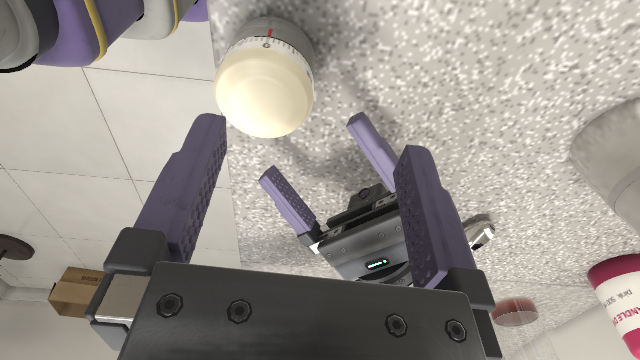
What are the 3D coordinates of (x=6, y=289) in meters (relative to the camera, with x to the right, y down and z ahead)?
(-2.401, 0.839, 2.495)

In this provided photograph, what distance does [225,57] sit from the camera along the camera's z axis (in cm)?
19.1

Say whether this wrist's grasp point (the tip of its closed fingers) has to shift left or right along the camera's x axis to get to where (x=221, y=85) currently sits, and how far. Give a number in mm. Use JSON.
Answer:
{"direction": "left", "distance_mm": 56}

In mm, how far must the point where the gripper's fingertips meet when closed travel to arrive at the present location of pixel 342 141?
169

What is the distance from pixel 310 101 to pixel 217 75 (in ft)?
0.187

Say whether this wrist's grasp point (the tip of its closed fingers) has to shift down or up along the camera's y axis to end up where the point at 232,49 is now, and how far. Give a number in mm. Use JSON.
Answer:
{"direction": "up", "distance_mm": 64}

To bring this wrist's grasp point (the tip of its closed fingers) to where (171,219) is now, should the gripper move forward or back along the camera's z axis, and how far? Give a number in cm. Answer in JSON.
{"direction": "back", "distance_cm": 4.5}

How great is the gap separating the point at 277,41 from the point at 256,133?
0.192 ft

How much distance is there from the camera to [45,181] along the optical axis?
1644 mm

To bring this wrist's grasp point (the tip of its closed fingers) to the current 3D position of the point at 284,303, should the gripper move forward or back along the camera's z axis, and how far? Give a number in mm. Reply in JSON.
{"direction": "back", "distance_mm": 64}

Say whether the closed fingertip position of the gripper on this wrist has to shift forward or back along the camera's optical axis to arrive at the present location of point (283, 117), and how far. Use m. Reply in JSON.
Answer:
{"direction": "forward", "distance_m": 0.074}

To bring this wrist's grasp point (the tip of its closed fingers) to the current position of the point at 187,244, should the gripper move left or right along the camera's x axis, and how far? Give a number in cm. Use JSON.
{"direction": "left", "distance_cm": 3.4}

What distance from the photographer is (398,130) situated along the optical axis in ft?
0.938

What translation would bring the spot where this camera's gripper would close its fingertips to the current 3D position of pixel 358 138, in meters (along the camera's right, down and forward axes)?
(0.026, -0.012, 0.071)

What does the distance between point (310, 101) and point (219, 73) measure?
0.056 m

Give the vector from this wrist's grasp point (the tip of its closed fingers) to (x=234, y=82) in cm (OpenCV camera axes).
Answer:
(-4.7, -4.3, 5.8)

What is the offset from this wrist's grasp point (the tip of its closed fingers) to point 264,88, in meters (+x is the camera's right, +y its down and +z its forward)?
(-0.030, -0.040, 0.059)

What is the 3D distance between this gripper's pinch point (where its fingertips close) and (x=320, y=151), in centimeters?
17.6

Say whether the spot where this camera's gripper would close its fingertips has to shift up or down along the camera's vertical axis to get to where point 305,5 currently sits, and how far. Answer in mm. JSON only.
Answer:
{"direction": "up", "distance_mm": 101}

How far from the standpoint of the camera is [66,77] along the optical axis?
1.221m
